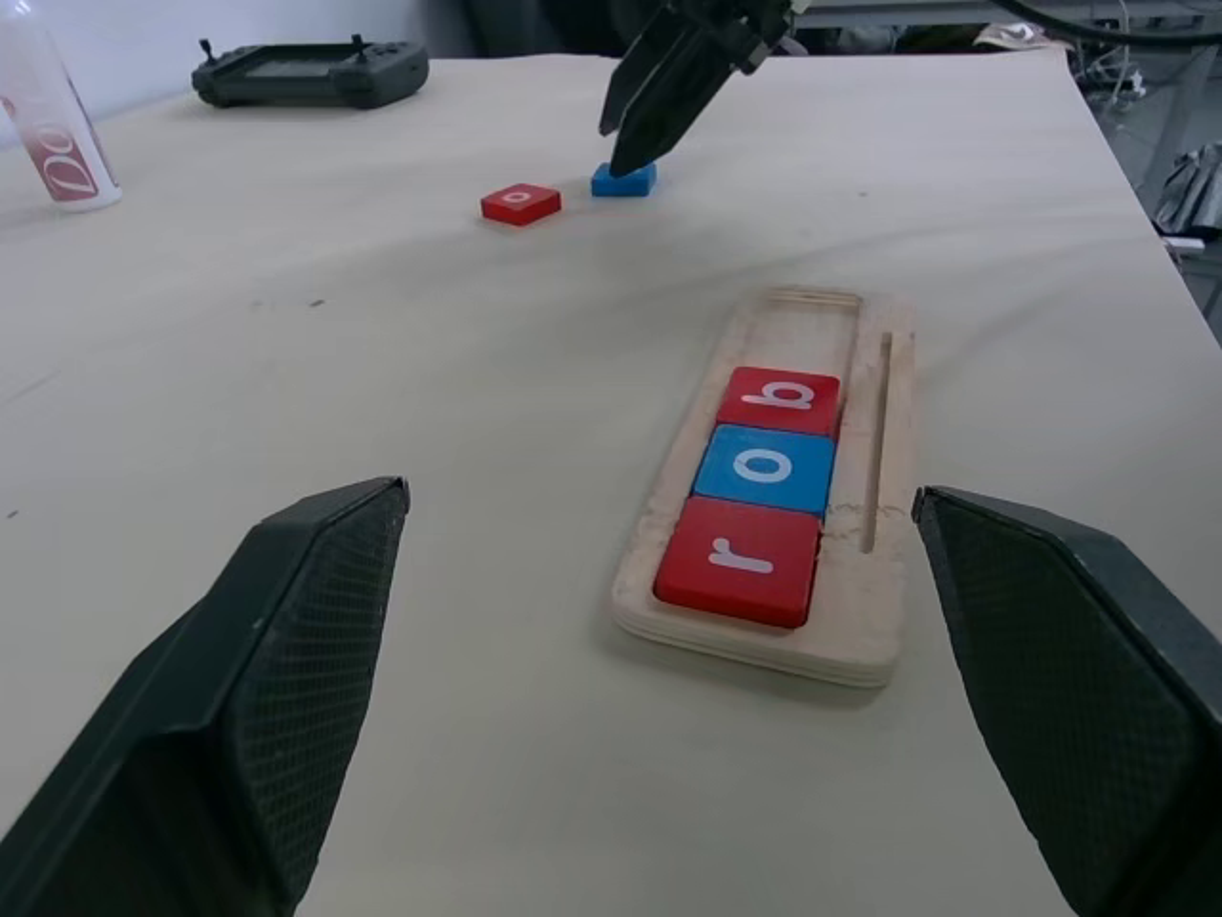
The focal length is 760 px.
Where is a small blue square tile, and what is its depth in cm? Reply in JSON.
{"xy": [778, 469], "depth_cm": 17.3}
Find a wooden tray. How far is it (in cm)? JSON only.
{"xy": [850, 339], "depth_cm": 23.4}
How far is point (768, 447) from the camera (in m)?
0.180
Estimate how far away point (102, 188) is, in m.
0.417
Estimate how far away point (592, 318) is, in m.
0.269
